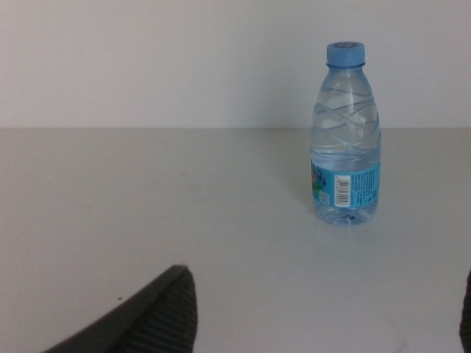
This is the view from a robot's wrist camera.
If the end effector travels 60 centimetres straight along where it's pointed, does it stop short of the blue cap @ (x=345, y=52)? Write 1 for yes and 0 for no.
0
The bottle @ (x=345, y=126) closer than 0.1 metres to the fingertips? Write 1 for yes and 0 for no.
0
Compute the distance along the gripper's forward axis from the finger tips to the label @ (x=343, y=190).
Looks like 25.8 centimetres.
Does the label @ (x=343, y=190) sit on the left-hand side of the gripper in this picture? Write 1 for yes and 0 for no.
0
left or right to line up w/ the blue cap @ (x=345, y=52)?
I'd say right.
